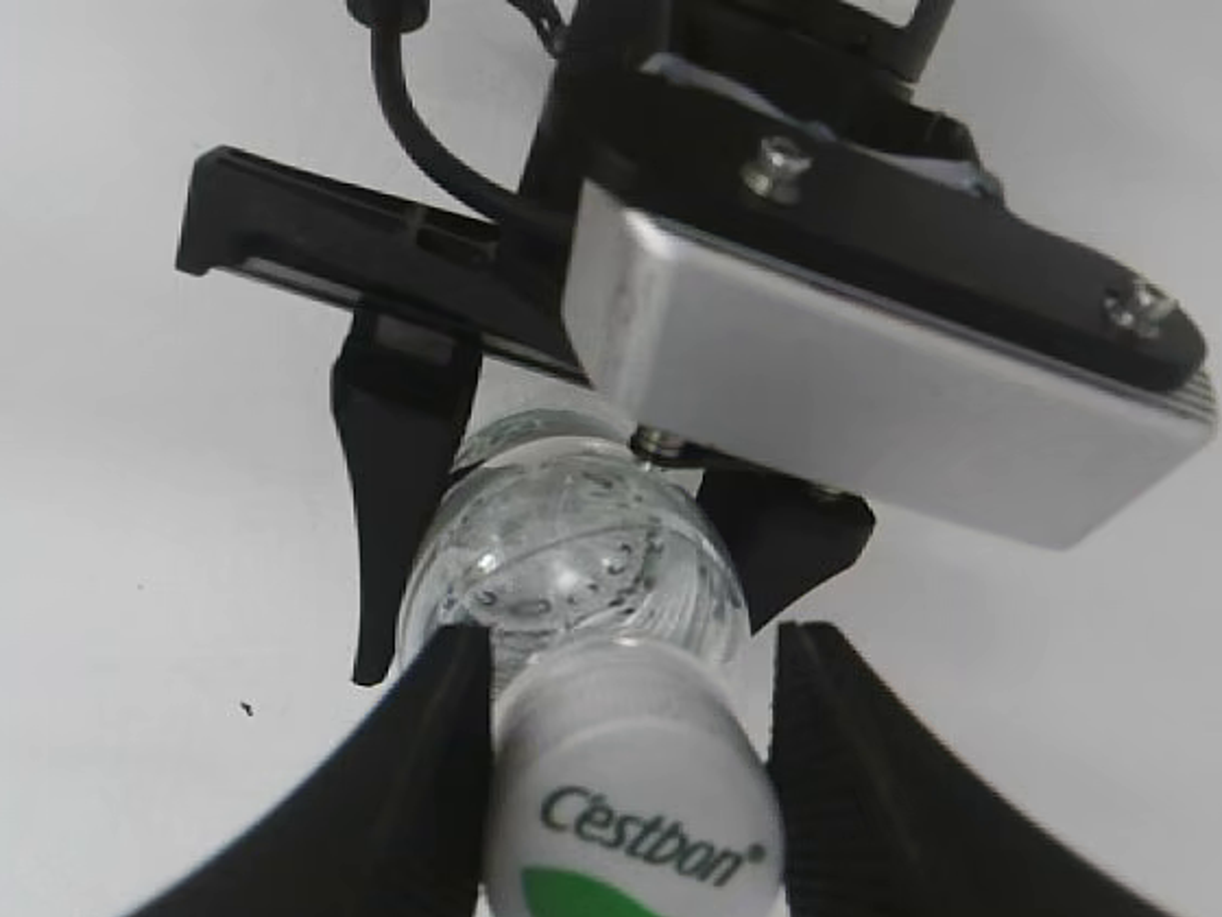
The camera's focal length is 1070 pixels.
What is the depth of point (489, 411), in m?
0.27
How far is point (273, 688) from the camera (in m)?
0.27
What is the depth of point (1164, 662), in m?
0.30
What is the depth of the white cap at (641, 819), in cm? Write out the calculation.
Real span ≈ 2.9 cm
Endpoints: (489, 819), (780, 819)
Apparent span = 780 - 489 = 291 px
Depth = focal length × real span / apparent span = 1070 × 2.9 / 291 = 10.7 cm
